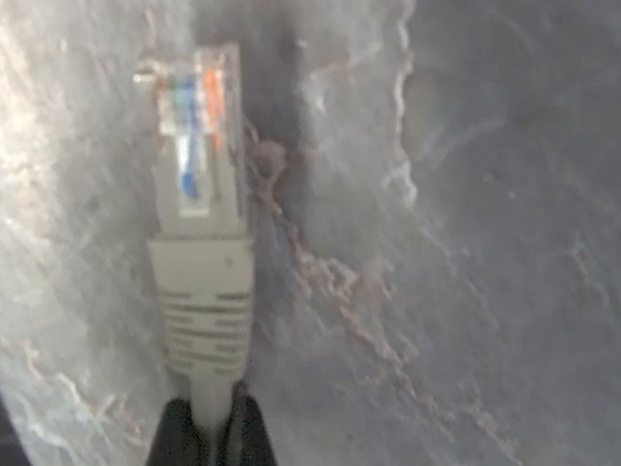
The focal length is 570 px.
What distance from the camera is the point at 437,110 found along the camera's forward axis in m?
0.087

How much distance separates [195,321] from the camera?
0.079 metres

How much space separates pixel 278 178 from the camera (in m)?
0.088

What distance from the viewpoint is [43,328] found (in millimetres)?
94

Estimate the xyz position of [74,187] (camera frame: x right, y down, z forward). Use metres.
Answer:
(-0.036, -0.006, 0.082)

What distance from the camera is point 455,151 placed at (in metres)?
0.091

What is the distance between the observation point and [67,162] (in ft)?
0.263

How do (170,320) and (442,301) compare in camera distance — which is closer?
(170,320)

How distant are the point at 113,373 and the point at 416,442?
0.057 metres

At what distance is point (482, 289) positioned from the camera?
0.342 ft

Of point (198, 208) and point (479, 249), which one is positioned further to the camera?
point (479, 249)

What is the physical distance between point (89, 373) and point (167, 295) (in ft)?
0.112

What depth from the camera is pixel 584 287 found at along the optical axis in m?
0.107

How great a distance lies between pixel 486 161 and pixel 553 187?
12 mm

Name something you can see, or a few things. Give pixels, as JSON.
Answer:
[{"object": "plug", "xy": [197, 137]}]

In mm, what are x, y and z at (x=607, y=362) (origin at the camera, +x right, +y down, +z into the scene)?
(50, 19, 116)
